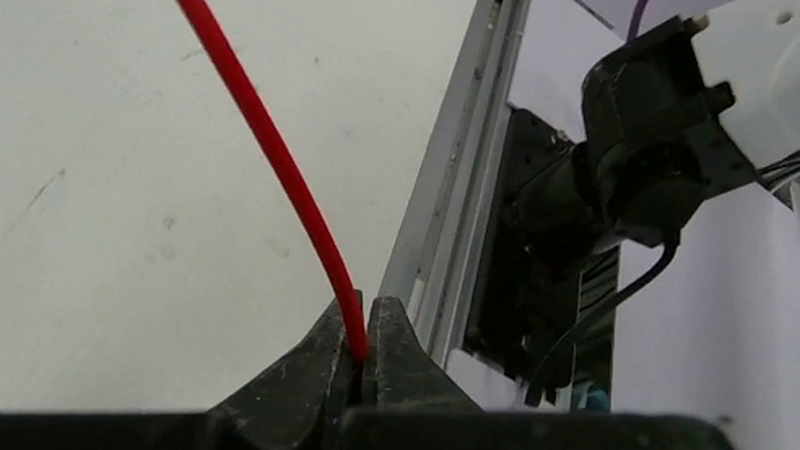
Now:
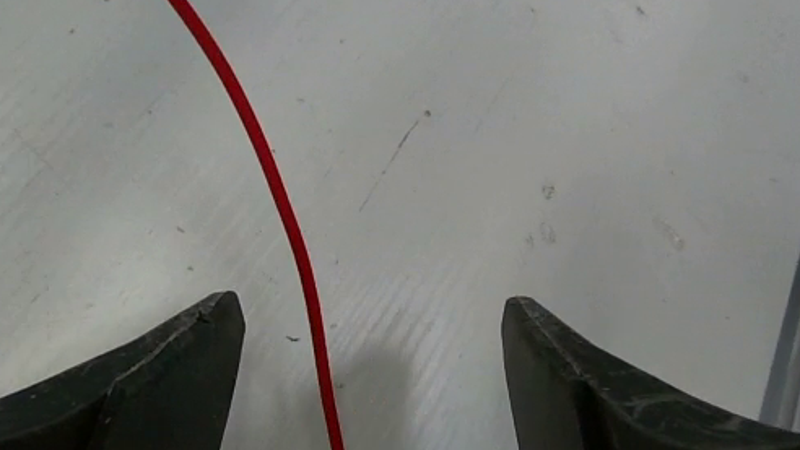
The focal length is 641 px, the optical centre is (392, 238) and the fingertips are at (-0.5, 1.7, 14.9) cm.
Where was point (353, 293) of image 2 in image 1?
out of view
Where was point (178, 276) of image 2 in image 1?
out of view
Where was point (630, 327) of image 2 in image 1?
[238, 316]
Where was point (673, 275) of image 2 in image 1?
[279, 275]
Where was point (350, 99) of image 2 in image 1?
out of view
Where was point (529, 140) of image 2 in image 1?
[154, 186]
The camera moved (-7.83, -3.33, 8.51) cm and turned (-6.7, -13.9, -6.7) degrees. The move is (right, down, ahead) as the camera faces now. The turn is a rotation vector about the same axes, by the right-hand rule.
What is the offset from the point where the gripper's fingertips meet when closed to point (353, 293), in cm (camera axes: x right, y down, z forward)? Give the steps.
Same point in image 1: out of view, so can't triangulate
Estimated depth ≈ 17.9 cm
Right of the camera = (x − centre x) × depth ÷ focal length = (353 − 392) × 17.9 ÷ 641 = -1.1 cm
Down from the camera = (y − centre y) × depth ÷ focal length = (293 − 238) × 17.9 ÷ 641 = 1.5 cm
Offset = (right, down, depth) − fingertips = (-1.1, 1.5, 17.9) − (-0.5, 1.7, 14.9) = (-0.6, -0.2, 3.0) cm
Between the fingers? no
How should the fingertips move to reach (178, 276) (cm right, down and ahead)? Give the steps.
Same point in image 1: out of view, so can't triangulate
Estimated depth ≈ 16.3 cm
Right of the camera = (x − centre x) × depth ÷ focal length = (178 − 392) × 16.3 ÷ 641 = -5.4 cm
Down from the camera = (y − centre y) × depth ÷ focal length = (276 − 238) × 16.3 ÷ 641 = 1.0 cm
Offset = (right, down, depth) − fingertips = (-5.4, 1.0, 16.3) − (-0.5, 1.7, 14.9) = (-4.9, -0.7, 1.4) cm
Between the fingers? maybe
